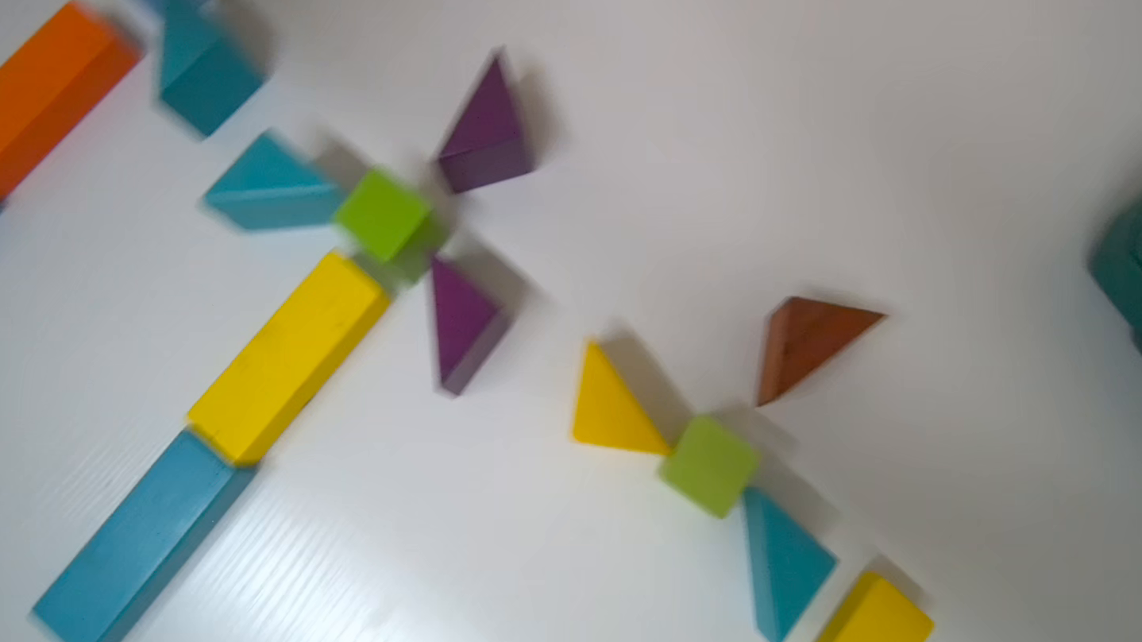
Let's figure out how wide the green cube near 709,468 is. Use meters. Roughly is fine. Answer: 0.03m
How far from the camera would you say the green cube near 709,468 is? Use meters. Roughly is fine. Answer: 0.21m
